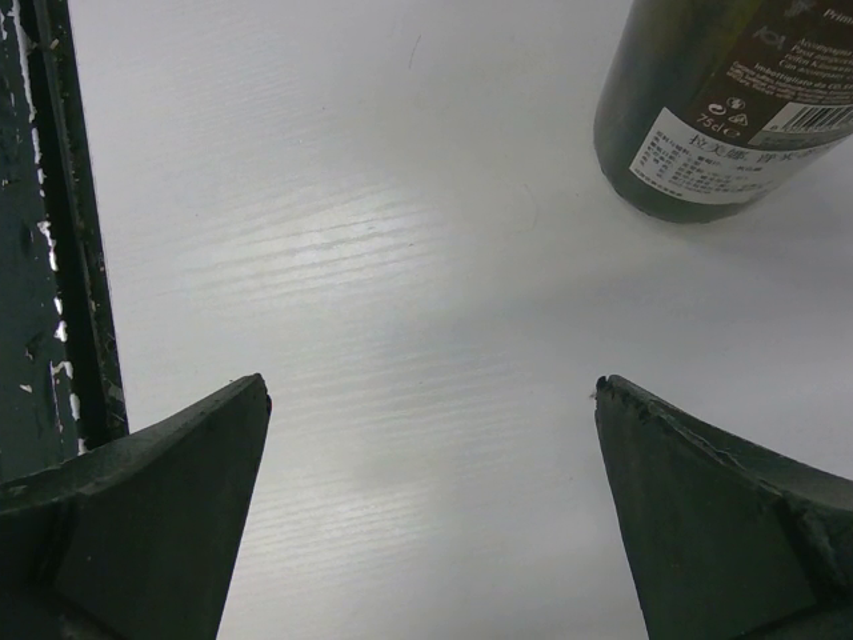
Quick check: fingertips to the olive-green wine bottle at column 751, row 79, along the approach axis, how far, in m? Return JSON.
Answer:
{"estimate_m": 0.039}
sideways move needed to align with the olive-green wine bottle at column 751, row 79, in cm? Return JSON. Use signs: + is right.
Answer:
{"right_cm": 7.1}
